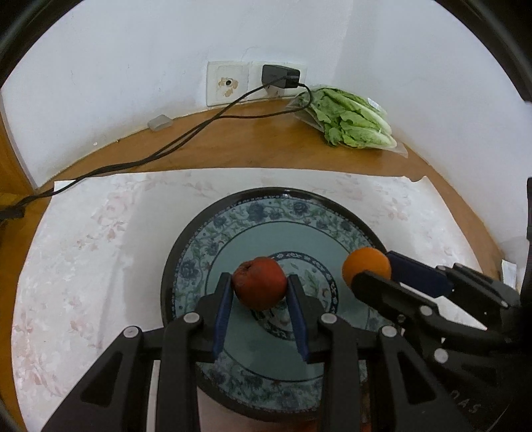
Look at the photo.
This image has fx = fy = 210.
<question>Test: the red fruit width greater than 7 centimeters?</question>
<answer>no</answer>
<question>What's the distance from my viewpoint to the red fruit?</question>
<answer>10.5 centimeters</answer>
